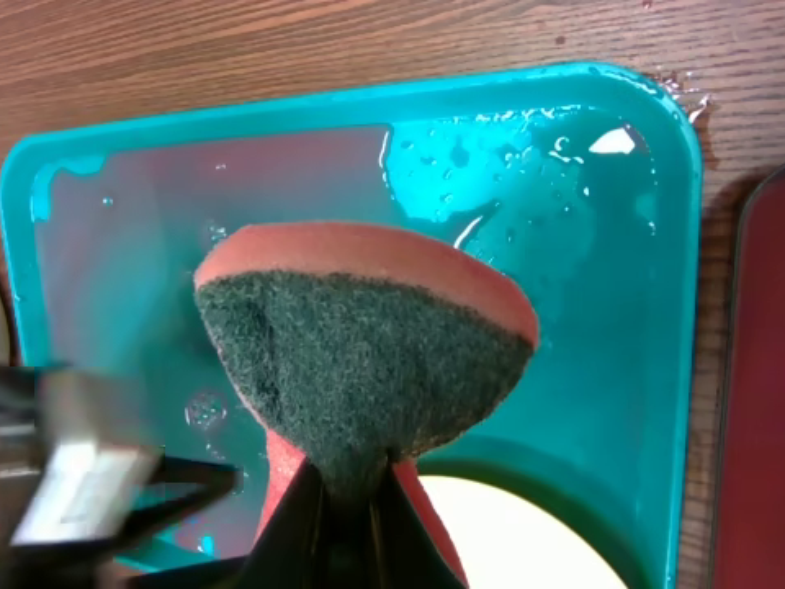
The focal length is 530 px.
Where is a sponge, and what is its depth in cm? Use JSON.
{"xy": [372, 328], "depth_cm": 8.3}
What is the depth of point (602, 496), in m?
0.249
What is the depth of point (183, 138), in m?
0.309
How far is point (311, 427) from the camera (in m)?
0.084
